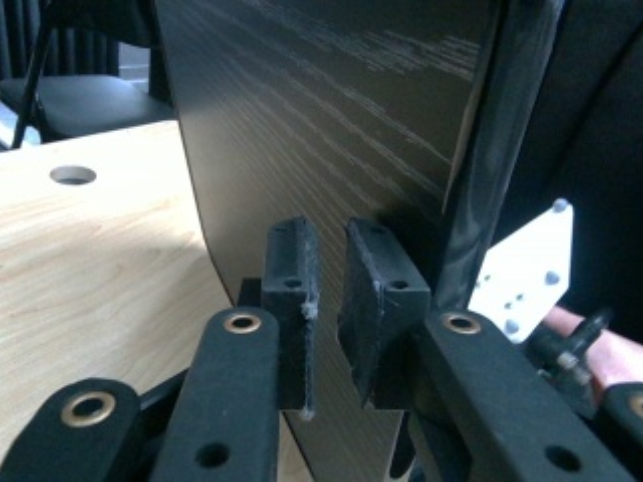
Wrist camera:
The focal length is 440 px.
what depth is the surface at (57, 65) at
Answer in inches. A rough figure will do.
80 in.

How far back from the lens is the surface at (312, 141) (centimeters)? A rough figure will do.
15 cm.

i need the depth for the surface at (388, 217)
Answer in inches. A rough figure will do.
4 in.

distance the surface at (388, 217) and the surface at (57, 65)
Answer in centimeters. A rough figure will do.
247 cm.

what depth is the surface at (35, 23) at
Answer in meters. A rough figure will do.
1.77 m.

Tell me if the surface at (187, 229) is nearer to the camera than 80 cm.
Yes.

